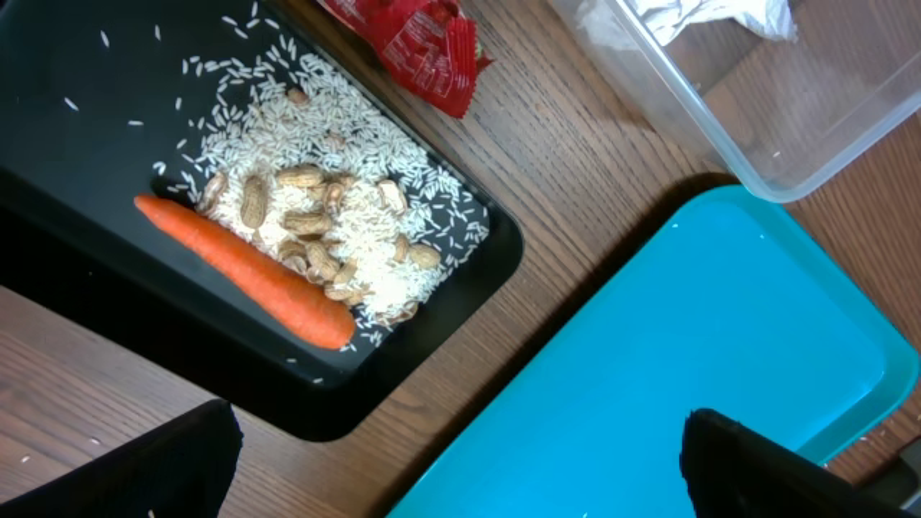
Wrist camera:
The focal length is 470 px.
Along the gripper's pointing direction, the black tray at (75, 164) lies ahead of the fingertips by 6.5 in.
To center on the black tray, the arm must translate left.
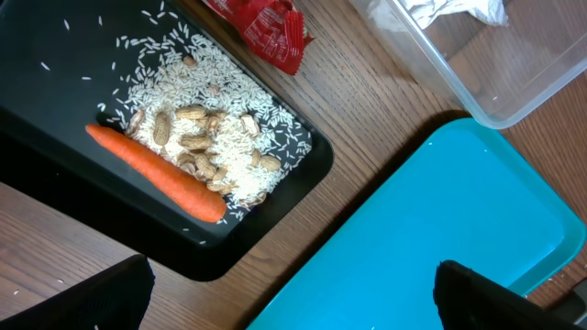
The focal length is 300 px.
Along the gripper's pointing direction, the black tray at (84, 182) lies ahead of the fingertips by 6.3 in.
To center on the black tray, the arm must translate left.
